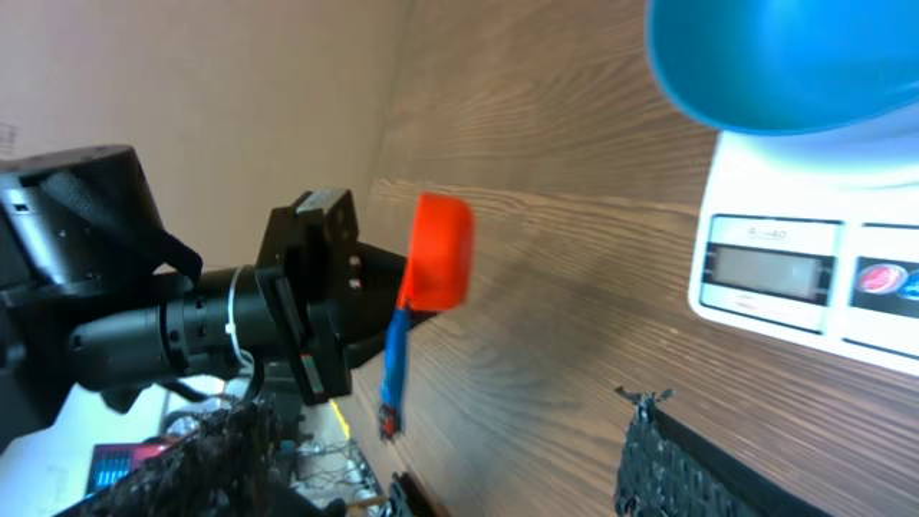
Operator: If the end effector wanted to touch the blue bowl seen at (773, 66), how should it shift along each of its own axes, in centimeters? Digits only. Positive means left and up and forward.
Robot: [-16.3, +6.1, +18.8]
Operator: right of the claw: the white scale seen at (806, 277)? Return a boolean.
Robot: true
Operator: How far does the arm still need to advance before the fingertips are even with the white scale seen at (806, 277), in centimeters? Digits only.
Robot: 13.3
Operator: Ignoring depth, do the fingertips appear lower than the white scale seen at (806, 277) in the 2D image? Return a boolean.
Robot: true
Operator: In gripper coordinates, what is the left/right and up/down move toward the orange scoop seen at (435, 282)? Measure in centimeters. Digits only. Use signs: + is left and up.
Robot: [+1.1, -3.5]
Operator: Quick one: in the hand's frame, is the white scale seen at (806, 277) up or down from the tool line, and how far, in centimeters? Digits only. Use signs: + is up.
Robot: -3.4
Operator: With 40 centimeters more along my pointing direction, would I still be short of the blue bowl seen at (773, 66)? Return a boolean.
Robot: false
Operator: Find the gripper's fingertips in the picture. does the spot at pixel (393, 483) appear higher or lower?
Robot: lower
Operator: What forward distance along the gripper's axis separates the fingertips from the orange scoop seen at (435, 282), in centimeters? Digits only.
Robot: 13.0
